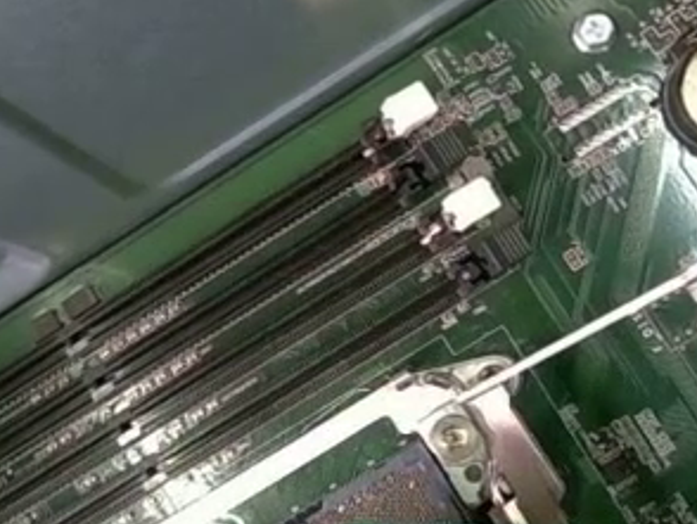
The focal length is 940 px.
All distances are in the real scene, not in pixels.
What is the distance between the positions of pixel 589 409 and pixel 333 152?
2.71 inches

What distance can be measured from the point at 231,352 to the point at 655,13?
0.105 m

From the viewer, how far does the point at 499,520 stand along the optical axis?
0.169m

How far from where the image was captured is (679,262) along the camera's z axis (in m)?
0.181

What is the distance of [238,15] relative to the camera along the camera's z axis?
135 millimetres

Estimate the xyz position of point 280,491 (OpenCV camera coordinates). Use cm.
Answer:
(-1.3, 4.4, 18.0)

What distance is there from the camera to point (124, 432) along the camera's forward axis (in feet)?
0.600

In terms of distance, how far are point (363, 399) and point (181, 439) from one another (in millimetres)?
37

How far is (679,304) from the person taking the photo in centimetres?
18.0

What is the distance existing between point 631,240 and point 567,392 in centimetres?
3.1

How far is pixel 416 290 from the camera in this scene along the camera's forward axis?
18.1cm

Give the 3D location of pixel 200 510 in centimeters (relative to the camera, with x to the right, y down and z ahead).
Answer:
(-2.9, 4.9, 18.0)

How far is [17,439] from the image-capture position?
0.603 ft

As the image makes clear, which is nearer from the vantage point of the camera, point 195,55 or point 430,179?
point 195,55

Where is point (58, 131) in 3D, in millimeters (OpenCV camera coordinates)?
(-42, -19, 134)

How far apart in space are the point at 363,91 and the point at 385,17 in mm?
19

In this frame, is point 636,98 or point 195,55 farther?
point 636,98

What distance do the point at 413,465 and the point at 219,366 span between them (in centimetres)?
4.2

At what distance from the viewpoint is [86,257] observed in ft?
0.621

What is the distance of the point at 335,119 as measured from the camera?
0.611ft

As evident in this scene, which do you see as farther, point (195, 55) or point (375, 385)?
point (375, 385)
